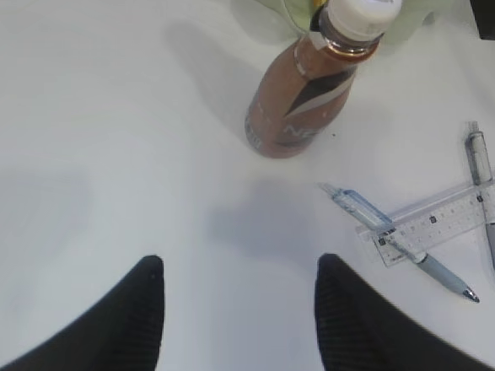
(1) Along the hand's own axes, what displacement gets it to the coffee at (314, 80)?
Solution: right by 1.7 in, up by 1.5 in, forward by 5.6 in
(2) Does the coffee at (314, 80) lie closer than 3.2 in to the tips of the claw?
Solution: nope
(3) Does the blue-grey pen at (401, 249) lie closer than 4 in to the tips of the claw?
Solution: nope
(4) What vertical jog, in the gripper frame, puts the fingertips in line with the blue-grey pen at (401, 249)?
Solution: down by 3.9 in
